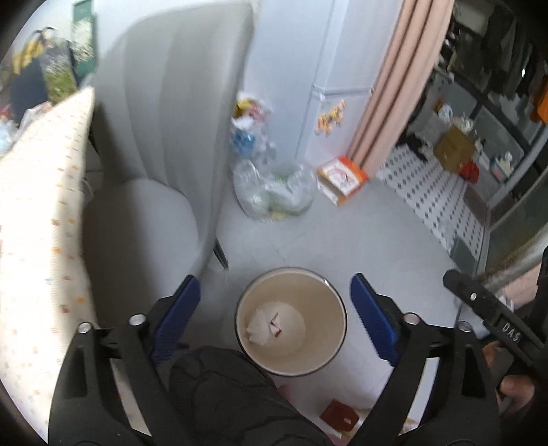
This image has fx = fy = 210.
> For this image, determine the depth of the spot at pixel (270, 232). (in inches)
It's about 38.8 inches away.
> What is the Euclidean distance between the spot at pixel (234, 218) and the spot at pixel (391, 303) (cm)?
It comes to 95.5 centimeters.
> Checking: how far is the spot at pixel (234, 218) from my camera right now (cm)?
100.0 centimeters from the camera.
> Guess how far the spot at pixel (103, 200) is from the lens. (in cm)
Close to 45.5 centimeters.
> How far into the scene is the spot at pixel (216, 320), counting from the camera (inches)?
The spot at pixel (216, 320) sits about 29.0 inches away.
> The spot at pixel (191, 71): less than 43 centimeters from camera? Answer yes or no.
yes
